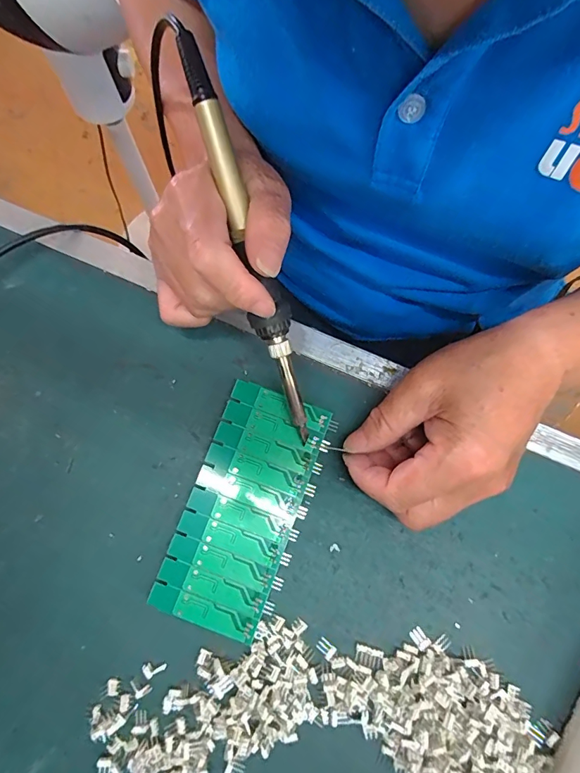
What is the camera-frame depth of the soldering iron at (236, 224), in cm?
22.7
